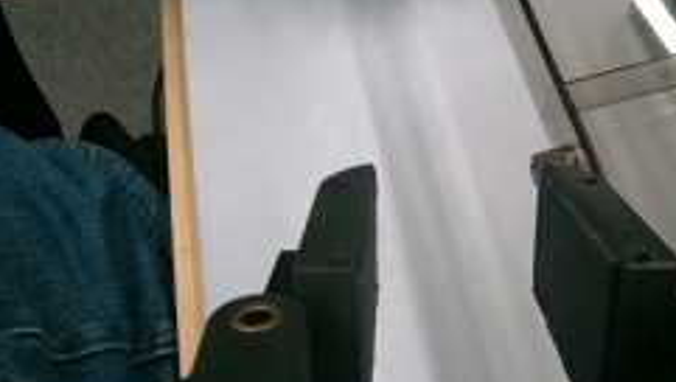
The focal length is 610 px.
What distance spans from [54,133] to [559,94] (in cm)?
50.2

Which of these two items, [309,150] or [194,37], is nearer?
[309,150]

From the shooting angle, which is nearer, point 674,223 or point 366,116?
point 674,223

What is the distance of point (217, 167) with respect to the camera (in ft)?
0.890

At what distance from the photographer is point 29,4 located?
50.07 inches

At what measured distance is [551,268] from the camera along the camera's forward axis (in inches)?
3.60

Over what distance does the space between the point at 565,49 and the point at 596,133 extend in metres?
0.047

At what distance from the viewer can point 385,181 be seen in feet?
0.839

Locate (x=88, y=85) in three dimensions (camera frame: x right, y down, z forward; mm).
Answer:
(-452, -194, 1164)

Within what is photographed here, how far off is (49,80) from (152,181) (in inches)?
36.47

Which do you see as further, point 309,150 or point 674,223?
point 309,150

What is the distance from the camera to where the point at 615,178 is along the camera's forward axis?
24.0 centimetres

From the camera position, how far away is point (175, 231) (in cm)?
28.3

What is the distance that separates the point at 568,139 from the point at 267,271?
0.132 m

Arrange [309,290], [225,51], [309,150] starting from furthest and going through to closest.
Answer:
[225,51] > [309,150] > [309,290]

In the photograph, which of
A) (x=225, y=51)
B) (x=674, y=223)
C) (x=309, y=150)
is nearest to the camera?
(x=674, y=223)

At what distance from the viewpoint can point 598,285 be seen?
7.3 cm

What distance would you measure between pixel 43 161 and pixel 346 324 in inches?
10.97

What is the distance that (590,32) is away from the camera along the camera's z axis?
0.272 m

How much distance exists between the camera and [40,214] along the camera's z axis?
0.294 m

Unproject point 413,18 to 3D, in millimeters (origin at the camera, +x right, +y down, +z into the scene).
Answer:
(37, -84, 291)

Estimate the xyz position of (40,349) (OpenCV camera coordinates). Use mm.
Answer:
(-106, 57, 234)

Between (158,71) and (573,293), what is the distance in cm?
115.1
